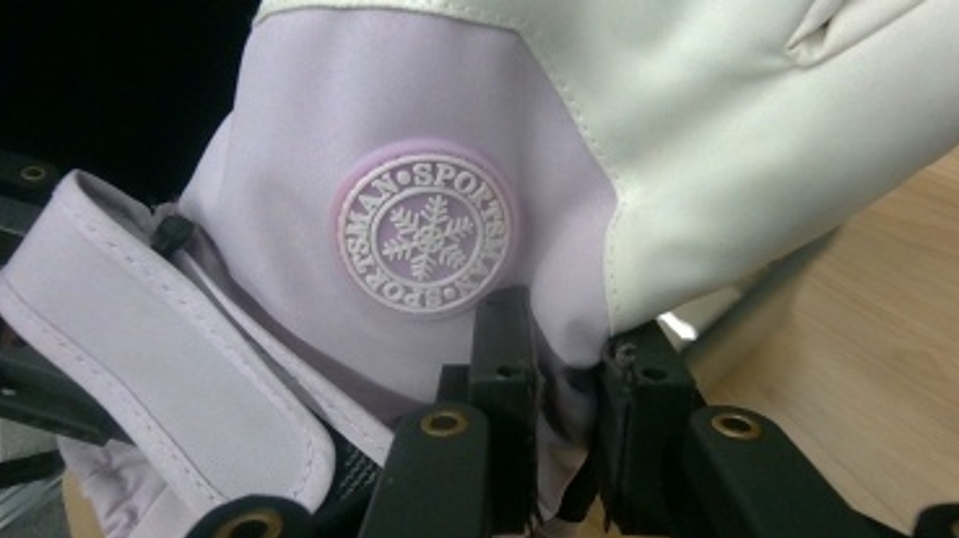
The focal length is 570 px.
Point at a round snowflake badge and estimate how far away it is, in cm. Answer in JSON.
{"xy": [427, 214], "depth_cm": 9.3}
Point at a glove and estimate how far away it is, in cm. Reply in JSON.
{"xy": [588, 149], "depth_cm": 9.1}
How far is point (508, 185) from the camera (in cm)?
9.3
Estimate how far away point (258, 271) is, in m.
0.102
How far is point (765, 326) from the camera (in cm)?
25.8
